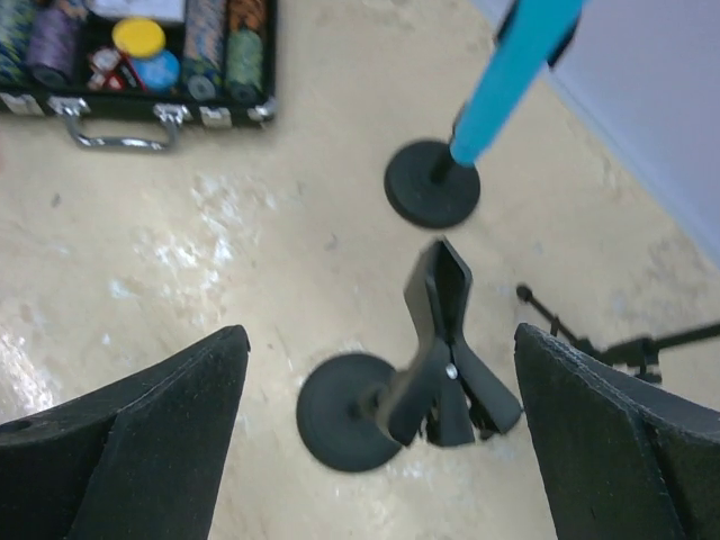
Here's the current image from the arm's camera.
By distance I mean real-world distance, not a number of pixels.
Q: how far point column 372, row 486 from point column 198, row 253
Round it.
A: Straight line: 28 centimetres.
Q: how far point column 342, row 393 from point column 63, row 186
Round it.
A: Straight line: 34 centimetres.
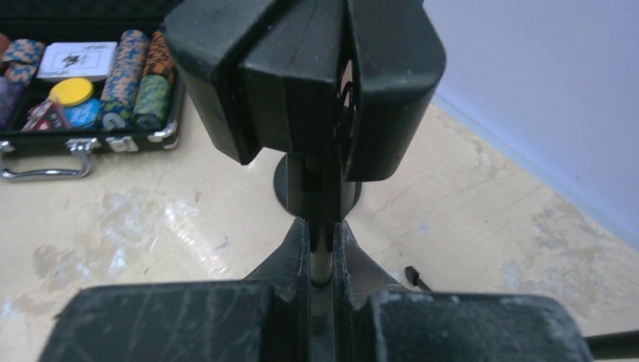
Q: how far point column 456, row 204 from point column 480, row 246
Round it.
A: Straight line: 6 centimetres.
Q: how far point column 542, row 263 from point column 128, row 280
Round it.
A: Straight line: 46 centimetres.
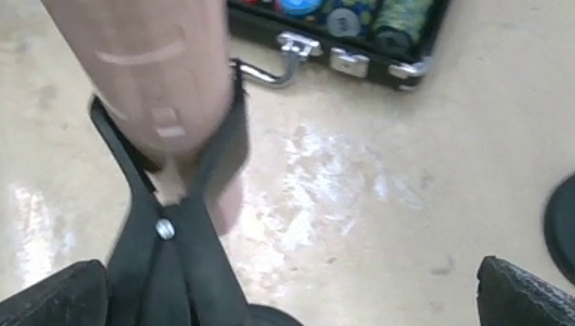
Q: how far point column 461, row 98 from point column 233, row 229
Round it.
A: Straight line: 22 centimetres.
Q: how far point column 477, row 185 from point column 379, row 308
Round it.
A: Straight line: 13 centimetres.
